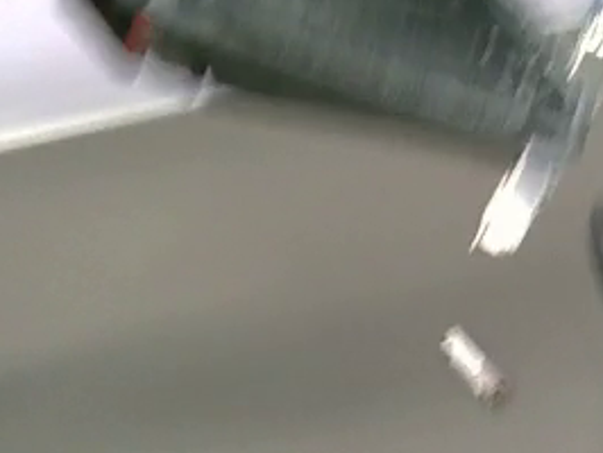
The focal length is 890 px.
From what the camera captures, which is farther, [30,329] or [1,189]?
[1,189]

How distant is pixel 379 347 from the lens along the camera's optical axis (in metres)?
0.583

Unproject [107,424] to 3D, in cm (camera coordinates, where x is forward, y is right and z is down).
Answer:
(55.5, -11.8, 12.2)

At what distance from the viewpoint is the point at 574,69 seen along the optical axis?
17.5cm

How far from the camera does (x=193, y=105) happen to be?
0.711 meters

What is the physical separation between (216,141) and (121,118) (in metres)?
0.073

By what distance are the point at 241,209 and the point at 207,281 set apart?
0.210 ft

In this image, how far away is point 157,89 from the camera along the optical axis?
0.785 metres

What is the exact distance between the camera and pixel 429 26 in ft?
0.568

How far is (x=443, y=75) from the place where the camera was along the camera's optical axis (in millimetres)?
171

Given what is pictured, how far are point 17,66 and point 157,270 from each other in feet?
0.719

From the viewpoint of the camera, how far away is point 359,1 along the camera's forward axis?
172mm

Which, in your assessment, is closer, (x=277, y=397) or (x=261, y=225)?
(x=277, y=397)

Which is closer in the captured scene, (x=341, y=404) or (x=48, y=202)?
(x=341, y=404)

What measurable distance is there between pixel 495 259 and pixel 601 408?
13.2 centimetres

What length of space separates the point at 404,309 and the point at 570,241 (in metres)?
0.137

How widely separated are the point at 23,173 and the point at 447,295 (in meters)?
0.313

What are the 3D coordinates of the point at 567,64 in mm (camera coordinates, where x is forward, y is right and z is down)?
(174, 52, -32)

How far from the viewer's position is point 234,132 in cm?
69.5

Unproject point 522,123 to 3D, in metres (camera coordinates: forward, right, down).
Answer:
(0.172, 0.043, -0.020)

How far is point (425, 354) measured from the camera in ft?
1.899
